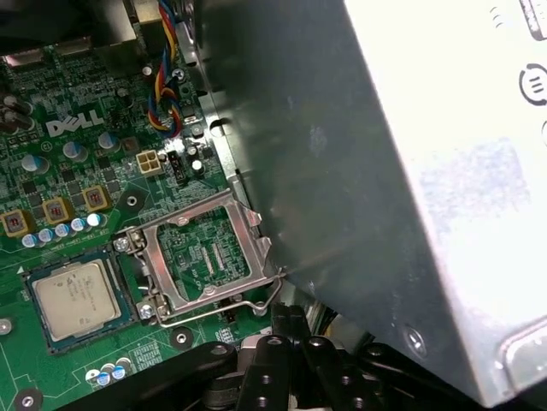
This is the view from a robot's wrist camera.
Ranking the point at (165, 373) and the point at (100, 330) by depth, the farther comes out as the point at (100, 330).
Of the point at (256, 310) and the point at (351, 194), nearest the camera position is the point at (351, 194).
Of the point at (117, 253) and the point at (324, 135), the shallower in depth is the point at (324, 135).
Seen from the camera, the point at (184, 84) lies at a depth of 18.1 cm.
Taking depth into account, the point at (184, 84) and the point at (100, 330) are 13.2 cm apart.
